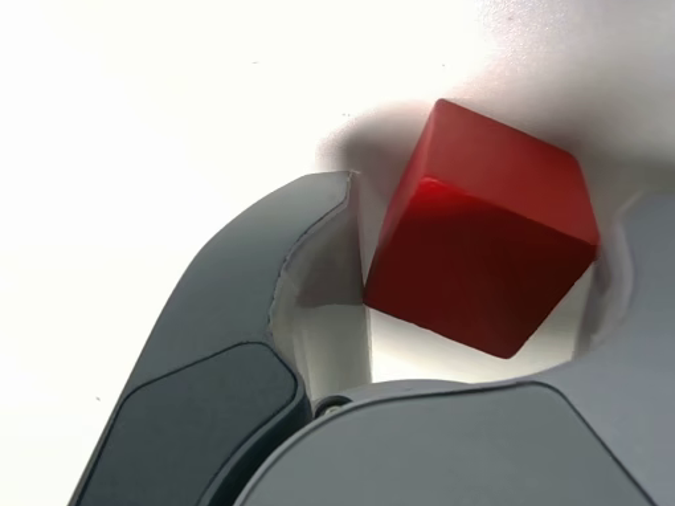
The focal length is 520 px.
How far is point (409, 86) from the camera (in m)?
0.132
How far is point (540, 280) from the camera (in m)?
0.109
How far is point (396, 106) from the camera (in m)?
0.136
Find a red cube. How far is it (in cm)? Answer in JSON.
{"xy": [491, 233], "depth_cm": 10.5}
